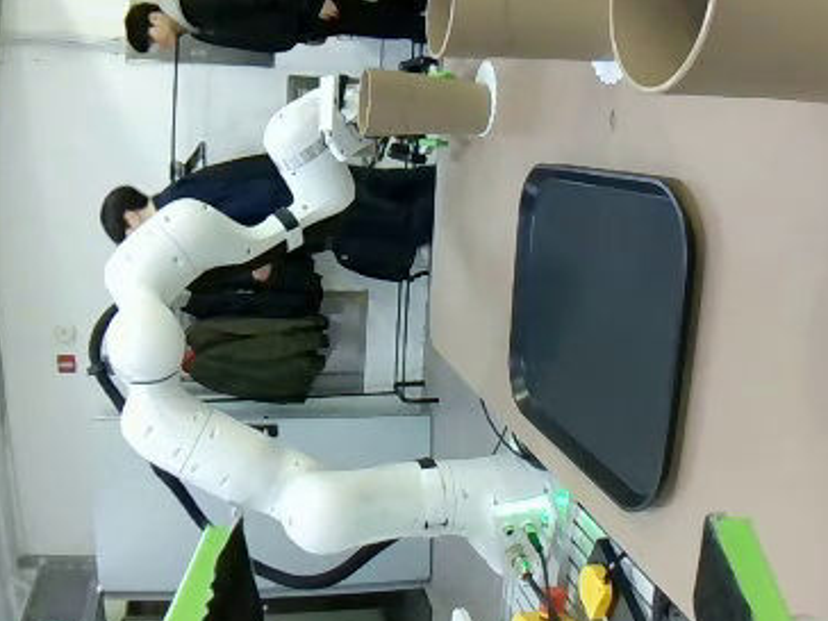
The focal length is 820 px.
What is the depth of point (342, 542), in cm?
107.3
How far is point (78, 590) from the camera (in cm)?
449.0
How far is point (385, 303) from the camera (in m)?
4.76
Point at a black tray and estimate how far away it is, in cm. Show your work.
Location: (603, 242)
Edges: (592, 479), (609, 174)
Apparent size = sqrt((609 - 592)^2 + (479 - 174)^2) = 305 px
Physical size ≈ 26.7 cm
Distance from the camera = focal length * physical size / apparent size = 820 * 26.7 / 305 = 71.8 cm
